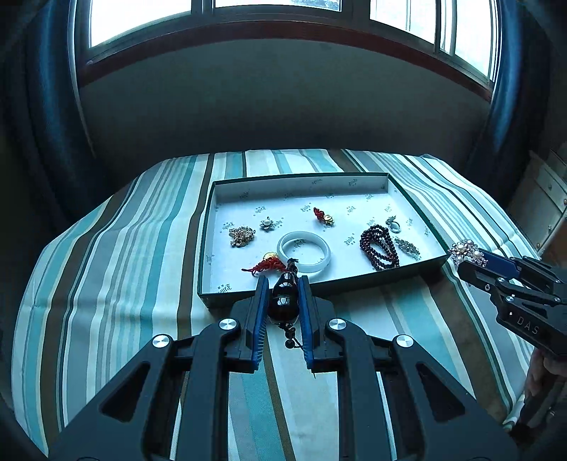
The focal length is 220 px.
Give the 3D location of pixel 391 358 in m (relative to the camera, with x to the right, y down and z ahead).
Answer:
(0.039, 0.047, 0.062)

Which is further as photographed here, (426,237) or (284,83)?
(284,83)

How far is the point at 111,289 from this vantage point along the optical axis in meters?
0.225

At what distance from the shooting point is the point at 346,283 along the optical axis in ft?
0.740

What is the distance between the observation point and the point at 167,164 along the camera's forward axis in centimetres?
50.9

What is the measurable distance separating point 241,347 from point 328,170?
17.37 inches

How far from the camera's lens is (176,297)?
0.232 metres

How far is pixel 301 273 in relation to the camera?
25.4 cm

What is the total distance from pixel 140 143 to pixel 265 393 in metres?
0.858

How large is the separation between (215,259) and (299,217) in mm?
142

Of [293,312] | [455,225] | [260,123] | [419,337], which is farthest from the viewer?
[260,123]

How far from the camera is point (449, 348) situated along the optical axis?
177 millimetres

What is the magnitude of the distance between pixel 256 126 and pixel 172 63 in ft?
1.274

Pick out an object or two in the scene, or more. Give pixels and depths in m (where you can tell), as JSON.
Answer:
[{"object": "box", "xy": [418, 264], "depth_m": 0.232}, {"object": "window", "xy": [141, 21]}, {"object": "dark gourd pendant", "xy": [282, 301], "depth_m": 0.106}]

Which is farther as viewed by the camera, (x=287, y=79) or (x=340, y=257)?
(x=287, y=79)

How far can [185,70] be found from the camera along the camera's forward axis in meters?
0.514

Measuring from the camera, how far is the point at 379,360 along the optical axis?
0.204 ft

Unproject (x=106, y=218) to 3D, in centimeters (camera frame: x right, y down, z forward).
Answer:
(-39.2, -2.5, 36.4)
